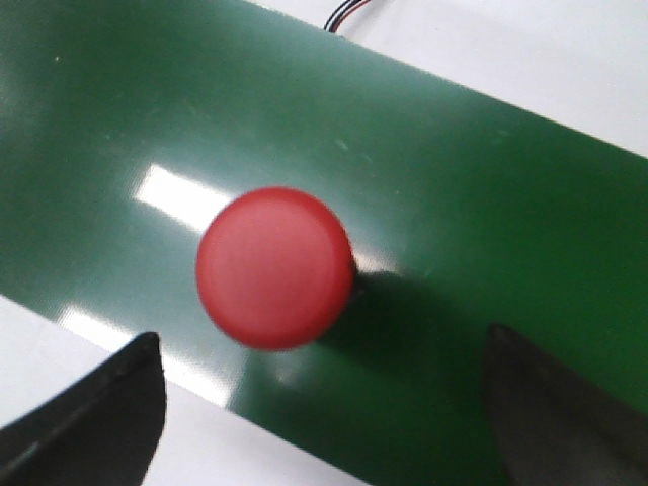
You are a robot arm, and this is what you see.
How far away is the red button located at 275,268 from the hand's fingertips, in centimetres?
4
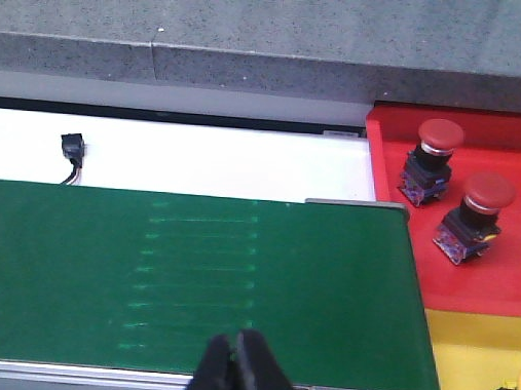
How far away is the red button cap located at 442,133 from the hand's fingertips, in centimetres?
38
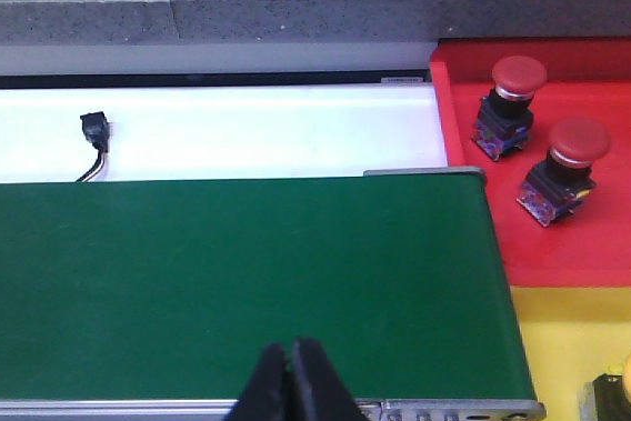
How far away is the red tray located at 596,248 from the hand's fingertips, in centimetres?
36
